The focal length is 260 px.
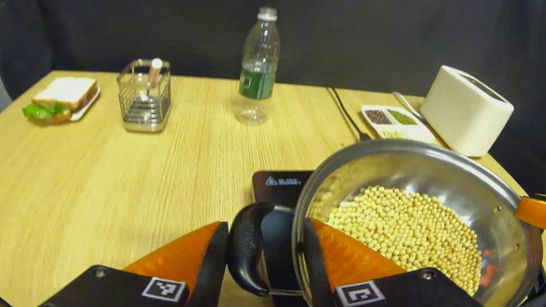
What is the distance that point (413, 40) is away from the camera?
60.1cm

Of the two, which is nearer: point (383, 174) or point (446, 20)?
point (383, 174)

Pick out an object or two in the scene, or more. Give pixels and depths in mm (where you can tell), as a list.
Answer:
- plate (84, 109)
- wooden table (94, 190): 261 mm
- wire holder (144, 95)
- black induction cooktop (278, 184)
- steel pot (427, 170): 270 mm
- water bottle (257, 67)

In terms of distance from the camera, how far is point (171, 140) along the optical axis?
36.8 cm

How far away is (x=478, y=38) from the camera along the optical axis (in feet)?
1.73

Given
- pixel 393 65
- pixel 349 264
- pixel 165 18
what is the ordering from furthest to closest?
pixel 393 65 → pixel 165 18 → pixel 349 264

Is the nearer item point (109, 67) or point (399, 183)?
point (399, 183)

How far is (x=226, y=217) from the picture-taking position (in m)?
0.28

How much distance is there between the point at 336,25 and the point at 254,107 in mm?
370

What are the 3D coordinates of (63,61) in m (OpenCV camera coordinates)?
(-0.616, -0.265, 0.506)

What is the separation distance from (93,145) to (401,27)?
0.80 metres

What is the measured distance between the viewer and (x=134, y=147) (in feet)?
1.11

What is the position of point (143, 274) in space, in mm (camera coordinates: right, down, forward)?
(-57, 66, 93)

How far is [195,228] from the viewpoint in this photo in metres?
0.26

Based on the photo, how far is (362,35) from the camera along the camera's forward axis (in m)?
0.59

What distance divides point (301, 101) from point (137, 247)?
45.3cm

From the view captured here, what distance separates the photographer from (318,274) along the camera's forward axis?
103mm

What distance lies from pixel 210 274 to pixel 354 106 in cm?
54.7
